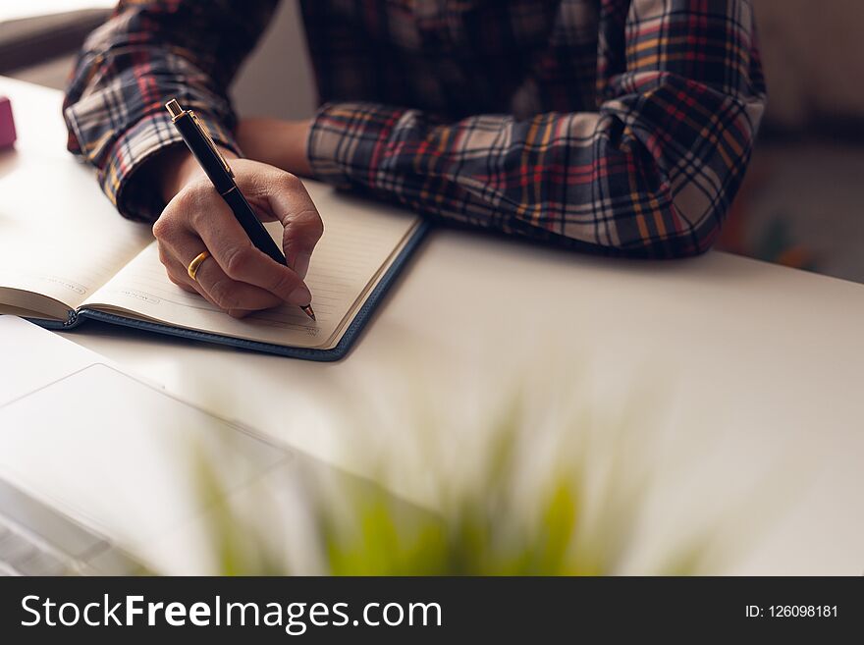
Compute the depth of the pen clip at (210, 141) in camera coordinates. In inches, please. 24.1
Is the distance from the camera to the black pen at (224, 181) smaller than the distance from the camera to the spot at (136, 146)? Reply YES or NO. YES
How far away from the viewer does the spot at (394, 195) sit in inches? 28.4
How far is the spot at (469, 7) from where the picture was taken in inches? 31.1
